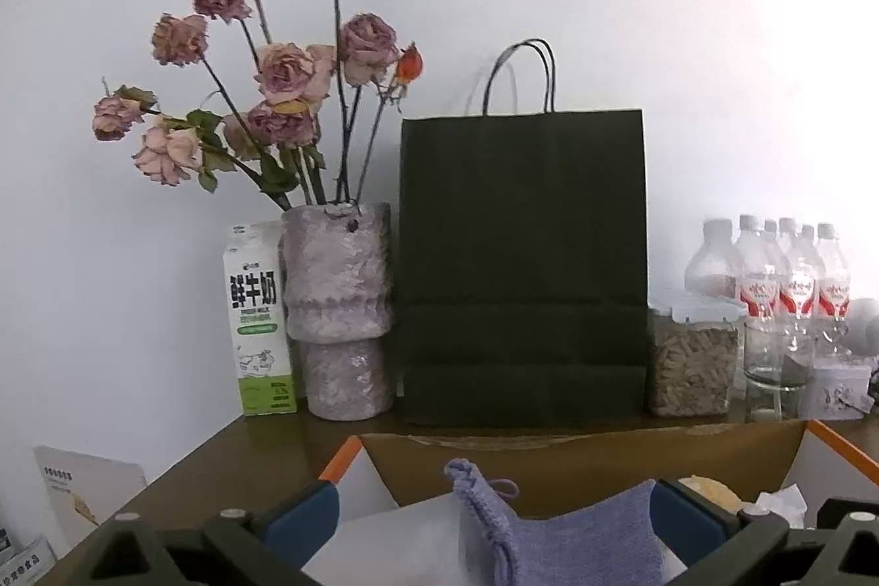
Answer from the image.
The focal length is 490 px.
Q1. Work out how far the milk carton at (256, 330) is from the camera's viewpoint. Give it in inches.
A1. Approximately 21.0in.

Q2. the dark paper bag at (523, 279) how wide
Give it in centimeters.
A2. Around 25.1cm across.

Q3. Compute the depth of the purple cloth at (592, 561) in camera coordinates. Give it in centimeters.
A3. Maybe 22.8cm.

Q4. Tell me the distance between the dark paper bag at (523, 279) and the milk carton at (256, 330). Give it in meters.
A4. approx 0.319m

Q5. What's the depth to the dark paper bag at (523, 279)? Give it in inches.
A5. About 19.1in from the camera.

